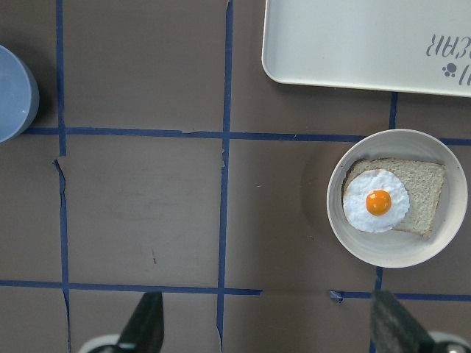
find the forward offset of the bread from the fingertips along the gripper's pointing direction
Use centimeters.
Answer: 32.6
Move the end effector until it points at the bread — how far in each direction, sideways and vertical? Use centimeters. Positive means right and down.
Answer: (25.1, -2.2)
